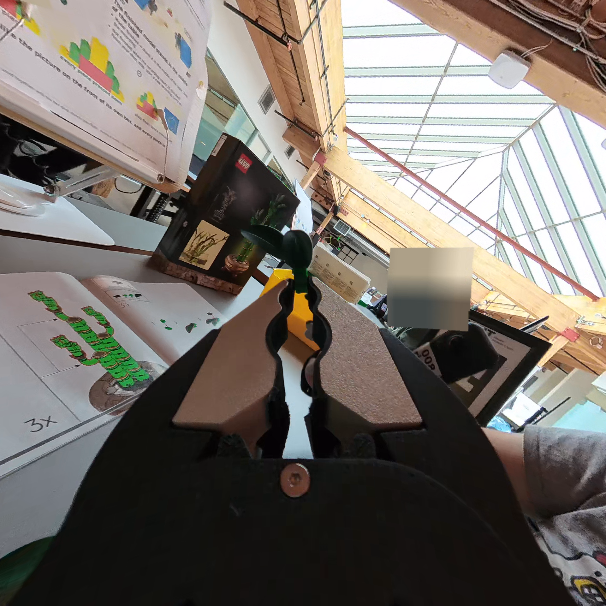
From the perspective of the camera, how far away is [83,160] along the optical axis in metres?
1.947

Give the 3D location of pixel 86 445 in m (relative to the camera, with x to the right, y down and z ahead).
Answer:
(-0.144, 0.095, 0.169)

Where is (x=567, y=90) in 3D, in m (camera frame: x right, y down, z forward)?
(1.911, -1.533, 1.836)

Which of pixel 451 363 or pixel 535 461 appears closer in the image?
pixel 451 363

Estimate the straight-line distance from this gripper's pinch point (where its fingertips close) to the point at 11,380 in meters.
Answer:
0.208

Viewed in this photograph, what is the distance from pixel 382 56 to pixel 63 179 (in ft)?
17.936

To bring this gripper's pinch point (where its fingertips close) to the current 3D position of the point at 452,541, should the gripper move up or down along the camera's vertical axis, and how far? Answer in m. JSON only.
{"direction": "down", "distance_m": 0.054}

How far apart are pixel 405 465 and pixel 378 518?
0.014 metres

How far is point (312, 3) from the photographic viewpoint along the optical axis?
3.330 meters

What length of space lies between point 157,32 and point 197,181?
0.183 meters

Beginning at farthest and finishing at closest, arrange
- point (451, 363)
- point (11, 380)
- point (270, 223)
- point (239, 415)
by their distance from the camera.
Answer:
point (270, 223) → point (451, 363) → point (11, 380) → point (239, 415)

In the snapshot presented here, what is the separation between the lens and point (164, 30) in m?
0.340

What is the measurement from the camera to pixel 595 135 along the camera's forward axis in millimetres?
4240

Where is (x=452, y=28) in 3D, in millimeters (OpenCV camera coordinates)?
(1158, -2131, 1974)

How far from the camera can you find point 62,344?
0.701 ft

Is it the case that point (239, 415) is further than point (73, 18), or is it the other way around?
point (73, 18)

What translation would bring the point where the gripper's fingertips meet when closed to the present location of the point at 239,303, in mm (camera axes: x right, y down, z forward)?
(-144, 15, 421)

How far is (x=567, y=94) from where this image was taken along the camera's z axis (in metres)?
1.858

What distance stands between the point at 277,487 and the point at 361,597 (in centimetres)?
2.0

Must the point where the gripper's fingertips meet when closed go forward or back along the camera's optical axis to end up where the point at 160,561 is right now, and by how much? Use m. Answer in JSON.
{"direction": "back", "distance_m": 0.112}

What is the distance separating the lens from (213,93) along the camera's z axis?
4615 mm

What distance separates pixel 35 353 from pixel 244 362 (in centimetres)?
22.0

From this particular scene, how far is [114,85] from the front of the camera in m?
0.307

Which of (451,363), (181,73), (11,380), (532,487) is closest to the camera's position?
(11,380)

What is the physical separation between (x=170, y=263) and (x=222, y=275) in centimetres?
11.0

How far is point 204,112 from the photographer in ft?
15.525
